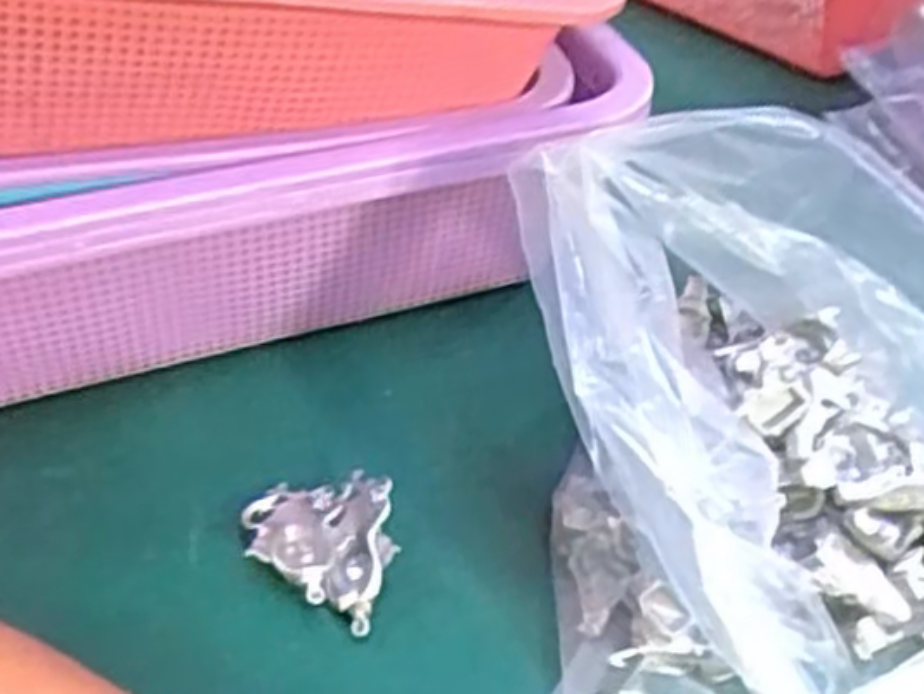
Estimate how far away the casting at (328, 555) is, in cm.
34.9
